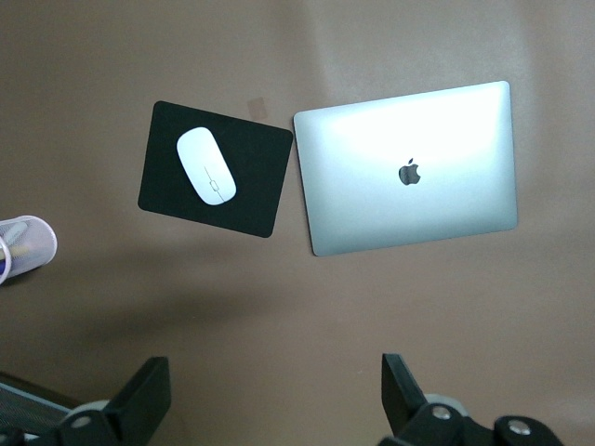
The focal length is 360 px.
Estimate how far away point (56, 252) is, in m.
0.554
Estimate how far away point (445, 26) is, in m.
0.489
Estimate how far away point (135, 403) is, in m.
0.119
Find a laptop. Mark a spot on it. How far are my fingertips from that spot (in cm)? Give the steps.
Where the fingertips would meet: at (277, 363), depth ≈ 16.4 cm
Laptop: at (416, 167), depth ≈ 51.4 cm
Forward = object depth − fingertip depth = 51.4 − 16.4 = 35.0 cm
Right of the fingertips ≈ 17.5 cm
Down from the fingertips ≈ -14.7 cm
Distance = √(forward² + right² + down²) = √(35.0² + 17.5² + (-14.7)²) = 41.8 cm
